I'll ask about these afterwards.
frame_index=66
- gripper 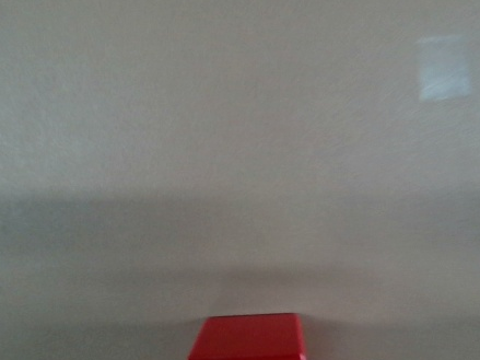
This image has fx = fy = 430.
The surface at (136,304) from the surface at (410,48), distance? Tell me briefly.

About 19.1 cm.

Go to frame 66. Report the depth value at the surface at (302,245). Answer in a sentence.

The camera is 21.5 cm from the surface at (302,245).

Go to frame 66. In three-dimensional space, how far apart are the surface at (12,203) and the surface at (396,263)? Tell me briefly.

Approximately 20.1 cm.

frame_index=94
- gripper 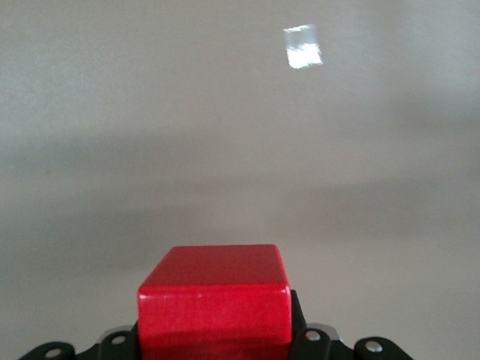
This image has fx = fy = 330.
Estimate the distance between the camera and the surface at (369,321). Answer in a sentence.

It's 32.0 cm away.

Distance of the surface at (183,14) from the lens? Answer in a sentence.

It's 25.4 cm away.

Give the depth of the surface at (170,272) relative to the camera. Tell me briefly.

Approximately 12.2 cm.

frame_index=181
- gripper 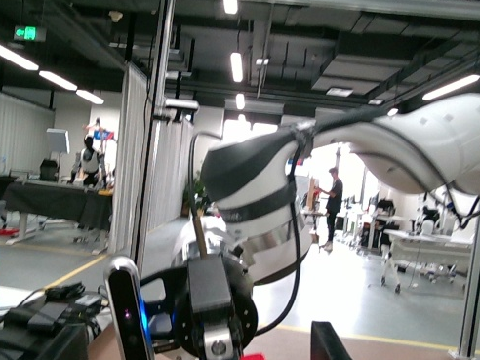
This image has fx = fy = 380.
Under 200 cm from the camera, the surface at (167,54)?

Yes

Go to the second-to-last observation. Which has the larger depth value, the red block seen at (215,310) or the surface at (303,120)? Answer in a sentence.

The surface at (303,120) is the more distant one.

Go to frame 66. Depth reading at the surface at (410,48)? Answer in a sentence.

It's roughly 20.8 cm from the lens.

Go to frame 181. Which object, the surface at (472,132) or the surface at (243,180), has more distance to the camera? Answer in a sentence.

The surface at (472,132) sits farther back.

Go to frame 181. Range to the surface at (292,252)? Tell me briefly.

46.9 cm from the camera.

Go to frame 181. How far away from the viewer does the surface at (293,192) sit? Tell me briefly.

Roughly 46.7 cm from the viewpoint.

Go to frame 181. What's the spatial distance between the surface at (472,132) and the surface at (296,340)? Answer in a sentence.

It comes to 101.5 cm.

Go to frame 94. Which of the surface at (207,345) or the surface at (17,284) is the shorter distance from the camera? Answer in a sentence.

I'd say the surface at (207,345).

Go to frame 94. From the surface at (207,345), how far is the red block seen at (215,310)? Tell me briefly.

Roughly 1.2 cm.

